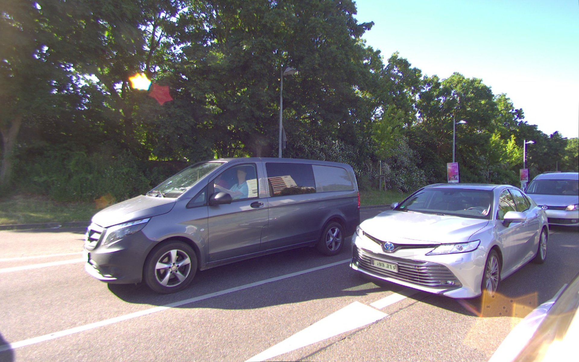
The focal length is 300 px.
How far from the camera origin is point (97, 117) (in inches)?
568

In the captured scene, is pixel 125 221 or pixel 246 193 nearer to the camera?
pixel 125 221

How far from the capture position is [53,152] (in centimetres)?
1302

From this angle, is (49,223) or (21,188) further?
(21,188)

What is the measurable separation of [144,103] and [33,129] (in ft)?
23.1

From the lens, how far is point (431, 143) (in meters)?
32.4

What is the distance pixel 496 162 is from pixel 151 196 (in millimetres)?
41741

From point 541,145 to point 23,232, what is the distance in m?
62.0

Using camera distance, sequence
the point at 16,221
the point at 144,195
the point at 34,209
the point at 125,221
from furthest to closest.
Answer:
the point at 34,209
the point at 16,221
the point at 144,195
the point at 125,221

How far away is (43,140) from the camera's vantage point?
15.6m

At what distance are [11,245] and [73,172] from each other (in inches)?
253

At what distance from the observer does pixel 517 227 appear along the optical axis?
4.36 m

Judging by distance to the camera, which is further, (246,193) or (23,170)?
(23,170)

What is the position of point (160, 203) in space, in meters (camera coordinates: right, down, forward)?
(-1.72, 0.34, 4.12)

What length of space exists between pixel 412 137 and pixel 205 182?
29338 millimetres

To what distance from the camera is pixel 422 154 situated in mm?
30279

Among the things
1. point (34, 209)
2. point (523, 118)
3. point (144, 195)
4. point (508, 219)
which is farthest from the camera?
point (523, 118)

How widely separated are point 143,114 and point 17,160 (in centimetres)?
652

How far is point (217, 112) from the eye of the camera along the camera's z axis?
13498 millimetres

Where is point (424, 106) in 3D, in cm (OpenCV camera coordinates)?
(1300, -645, 2808)

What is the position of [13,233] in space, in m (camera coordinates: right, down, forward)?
(-7.11, 1.41, 7.81)

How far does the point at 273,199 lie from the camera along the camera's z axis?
5.01 m

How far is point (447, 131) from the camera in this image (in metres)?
30.4
